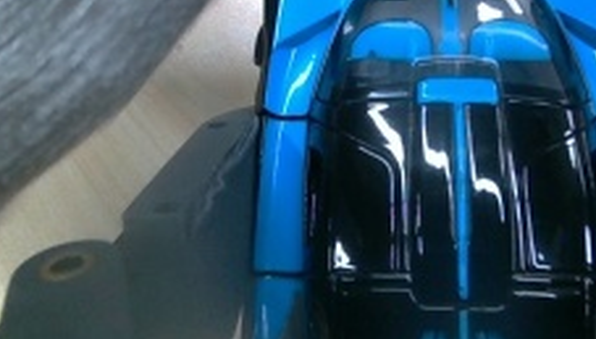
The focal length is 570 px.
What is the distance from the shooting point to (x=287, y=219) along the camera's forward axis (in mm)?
81

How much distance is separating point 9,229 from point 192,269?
0.429 feet

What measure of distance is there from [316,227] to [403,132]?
0.70 inches

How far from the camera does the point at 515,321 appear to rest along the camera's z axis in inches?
2.93

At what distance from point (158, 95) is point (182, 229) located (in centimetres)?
12.7

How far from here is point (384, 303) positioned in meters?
0.08

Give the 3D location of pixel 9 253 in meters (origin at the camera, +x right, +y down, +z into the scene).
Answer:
(-0.078, 0.022, 0.175)

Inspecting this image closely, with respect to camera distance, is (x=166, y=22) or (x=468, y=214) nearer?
(x=468, y=214)

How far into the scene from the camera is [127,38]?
108 millimetres

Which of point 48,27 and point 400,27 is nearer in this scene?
point 400,27

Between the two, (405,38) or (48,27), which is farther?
(48,27)

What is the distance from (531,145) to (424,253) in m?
0.02

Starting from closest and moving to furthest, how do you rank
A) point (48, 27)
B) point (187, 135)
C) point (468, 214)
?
1. point (468, 214)
2. point (48, 27)
3. point (187, 135)

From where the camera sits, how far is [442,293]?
7.6cm

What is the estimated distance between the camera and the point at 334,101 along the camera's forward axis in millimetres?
83

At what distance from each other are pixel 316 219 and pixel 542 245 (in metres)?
0.03

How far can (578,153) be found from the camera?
2.96 inches

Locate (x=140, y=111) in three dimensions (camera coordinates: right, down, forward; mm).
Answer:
(-47, -18, 183)

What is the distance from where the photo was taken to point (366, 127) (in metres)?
0.08

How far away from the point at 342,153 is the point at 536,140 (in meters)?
0.03

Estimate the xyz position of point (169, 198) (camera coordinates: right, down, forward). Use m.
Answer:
(-0.014, 0.003, 0.068)

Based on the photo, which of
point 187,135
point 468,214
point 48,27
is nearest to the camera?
point 468,214

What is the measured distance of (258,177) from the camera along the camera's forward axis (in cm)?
8.3
